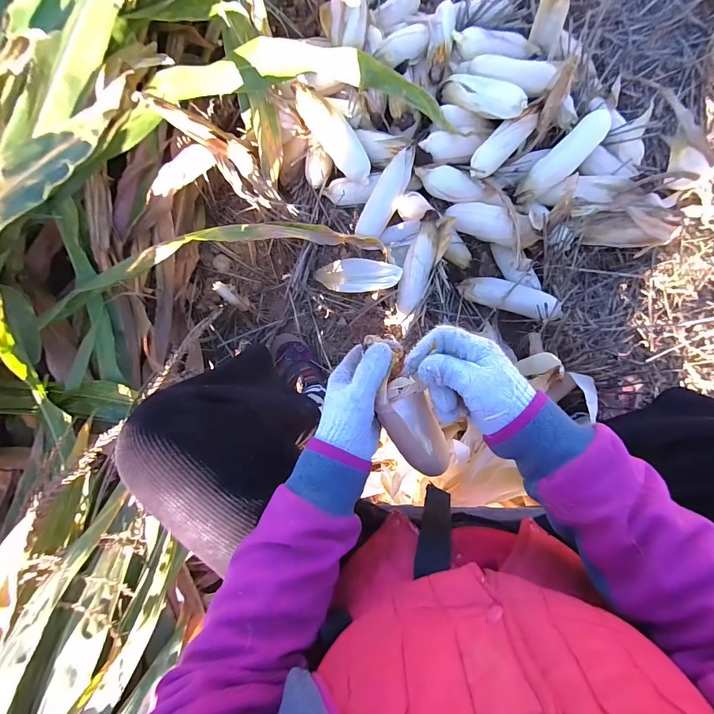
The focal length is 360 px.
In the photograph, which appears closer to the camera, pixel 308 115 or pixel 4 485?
pixel 4 485

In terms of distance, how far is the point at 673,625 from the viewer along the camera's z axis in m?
0.263

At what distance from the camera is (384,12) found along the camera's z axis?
0.834 m

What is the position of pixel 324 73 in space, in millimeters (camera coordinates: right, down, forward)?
(-69, -595, 759)

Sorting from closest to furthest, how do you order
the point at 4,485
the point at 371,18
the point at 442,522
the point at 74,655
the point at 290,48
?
the point at 442,522, the point at 74,655, the point at 4,485, the point at 290,48, the point at 371,18

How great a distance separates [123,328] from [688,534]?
2.827ft

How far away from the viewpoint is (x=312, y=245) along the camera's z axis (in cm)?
81.1

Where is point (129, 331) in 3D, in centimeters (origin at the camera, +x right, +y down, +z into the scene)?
(-46.0, -5.2, 73.1)

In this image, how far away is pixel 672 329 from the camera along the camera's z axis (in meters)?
0.741

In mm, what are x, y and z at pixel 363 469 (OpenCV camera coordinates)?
(6, 116, 371)

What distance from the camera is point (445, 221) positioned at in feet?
2.477

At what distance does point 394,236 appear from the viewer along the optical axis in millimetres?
795

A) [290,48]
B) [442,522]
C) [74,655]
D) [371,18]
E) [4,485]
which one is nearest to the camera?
[442,522]

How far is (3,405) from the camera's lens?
67.1cm

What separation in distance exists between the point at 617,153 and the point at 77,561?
1195 millimetres

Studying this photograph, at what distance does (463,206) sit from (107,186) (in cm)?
75.4

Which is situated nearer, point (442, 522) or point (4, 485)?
point (442, 522)

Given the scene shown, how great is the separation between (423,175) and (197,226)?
21.20 inches

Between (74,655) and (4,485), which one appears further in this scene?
(4,485)

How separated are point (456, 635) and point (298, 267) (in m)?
0.724

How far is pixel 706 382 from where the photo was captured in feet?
2.382

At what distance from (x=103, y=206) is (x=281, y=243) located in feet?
1.200

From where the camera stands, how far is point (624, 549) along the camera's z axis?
0.903ft
